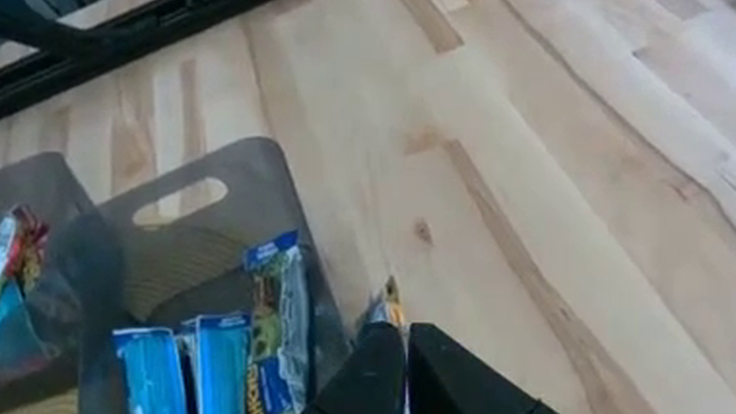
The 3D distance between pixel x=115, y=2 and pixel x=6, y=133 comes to 22.5 cm.
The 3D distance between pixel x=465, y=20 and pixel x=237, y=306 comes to 30.2 cm.
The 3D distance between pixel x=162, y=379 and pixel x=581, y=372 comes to 21.0 cm.
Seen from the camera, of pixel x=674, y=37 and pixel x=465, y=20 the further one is pixel x=465, y=20.
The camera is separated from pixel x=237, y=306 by 37.2 cm.
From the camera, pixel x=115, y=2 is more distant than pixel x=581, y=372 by 46.8 cm.
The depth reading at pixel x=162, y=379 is 32.3 cm.
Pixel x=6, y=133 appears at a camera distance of 62.9 cm.
